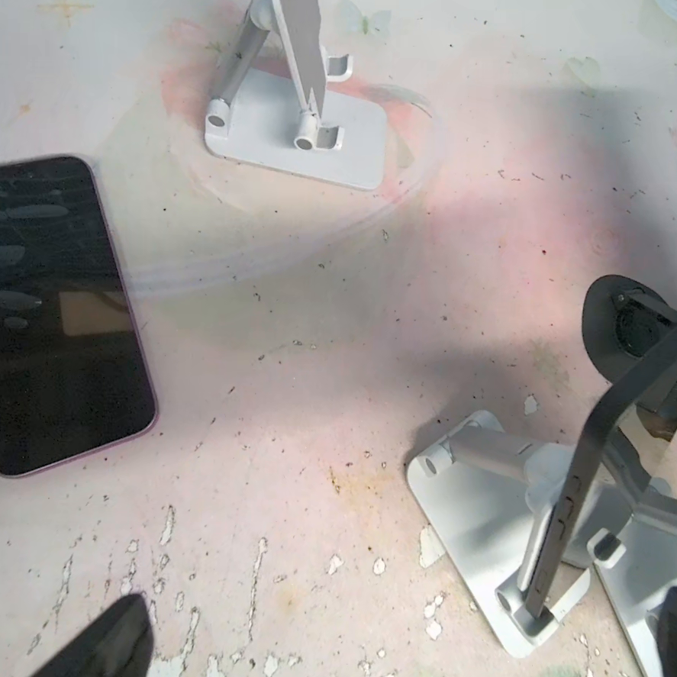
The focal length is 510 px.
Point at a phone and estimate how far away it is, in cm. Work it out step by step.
Position in the image: (46, 325)
Endpoints: (9, 164), (77, 455)
Size in pixels = √((77 − 9)² + (455 − 164)²) = 299 px
True size ≈ 14.8 cm
Distance from the camera = focal length × true size ÷ size in pixels = 510 × 14.8 ÷ 299 = 25.2 cm
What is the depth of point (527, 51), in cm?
43.7
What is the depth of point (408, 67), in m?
0.390
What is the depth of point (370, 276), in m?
0.322
